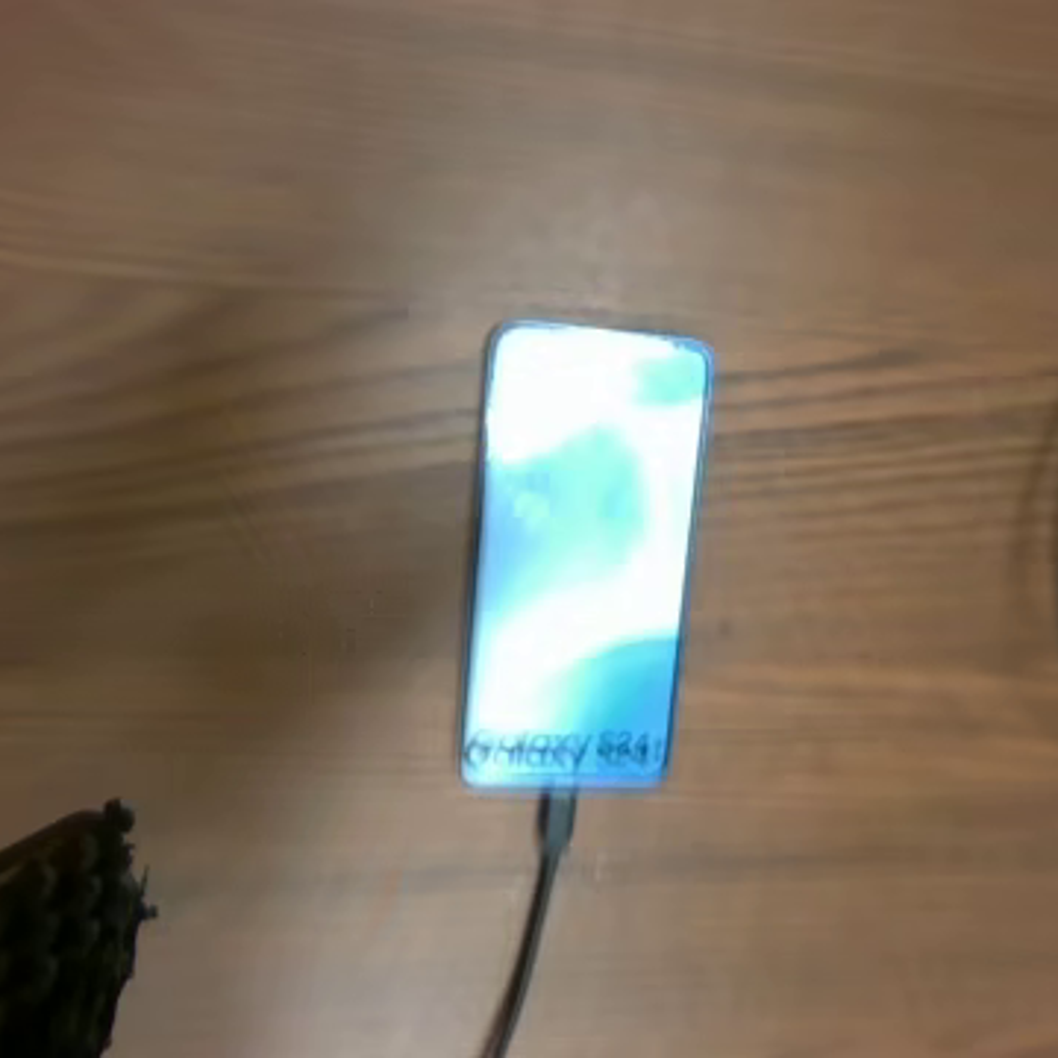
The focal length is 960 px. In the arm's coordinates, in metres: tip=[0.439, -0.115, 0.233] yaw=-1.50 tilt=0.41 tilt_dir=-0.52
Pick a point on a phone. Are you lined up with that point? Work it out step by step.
Phone: pixel (592, 424)
Spot straight below the gripper: (432, 548)
Gap right in the image ~ 0.052 m
Gap up in the image ~ 0.042 m
Image right, in the arm's axes = (cos(yaw), sin(yaw)) = (cos(-1.50), sin(-1.50)) = (0.071, -0.997)
Image up, in the arm's axes = (-sin(yaw), cos(yaw)) = (0.997, 0.071)
Move = gap right * image right + gap up * image up = 0.052 * (0.071, -0.997) + 0.042 * (0.997, 0.071) = (0.046, -0.049) m
Goal = tip + move = (0.439, -0.115) + (0.046, -0.049) = (0.485, -0.164) m
Distance to move = sqrt(0.046**2 + (-0.049)**2) = 0.067 m
Lined up (within 0.02 m)? 0.067 >= 0.02, so no
